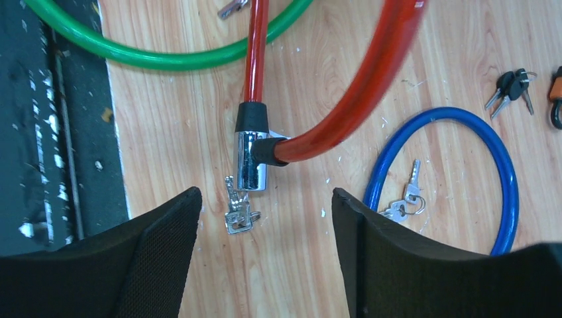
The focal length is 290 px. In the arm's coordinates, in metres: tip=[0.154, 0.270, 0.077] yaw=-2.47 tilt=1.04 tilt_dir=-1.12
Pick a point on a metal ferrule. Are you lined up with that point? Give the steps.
Metal ferrule: at (250, 177)
Spot straight below the gripper: (242, 194)
Offset right in the picture ≈ 0.002 m
Offset up in the picture ≈ 0.012 m
Picture right, in the arm's axes = (cos(yaw), sin(yaw)) = (cos(-2.47), sin(-2.47)) = (-0.783, -0.622)
Picture up, in the arm's axes = (-sin(yaw), cos(yaw)) = (0.622, -0.783)
Move = offset right · picture right + offset up · picture up = 0.002 · (-0.783, -0.622) + 0.012 · (0.622, -0.783) = (0.006, -0.011) m
Target = tip + move = (0.154, 0.270) + (0.006, -0.011) = (0.160, 0.259) m
Length of the move = √(0.006² + (-0.011)²) = 0.013 m
Lined up (within 0.02 m)? 0.013 < 0.02, so yes
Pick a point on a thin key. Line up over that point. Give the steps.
Thin key: at (506, 79)
Spot straight below the gripper: (242, 194)
Offset right in the picture ≈ 0.283 m
Offset up in the picture ≈ 0.124 m
Picture right, in the arm's axes = (cos(yaw), sin(yaw)) = (cos(-2.47), sin(-2.47)) = (-0.783, -0.622)
Picture up, in the arm's axes = (-sin(yaw), cos(yaw)) = (0.622, -0.783)
Move = offset right · picture right + offset up · picture up = 0.283 · (-0.783, -0.622) + 0.124 · (0.622, -0.783) = (-0.144, -0.273) m
Target = tip + move = (0.154, 0.270) + (-0.144, -0.273) = (0.010, -0.003) m
Length of the move = √((-0.144)² + (-0.273)²) = 0.309 m
Lined up already (within 0.02 m)? 0.309 ≥ 0.02, so no
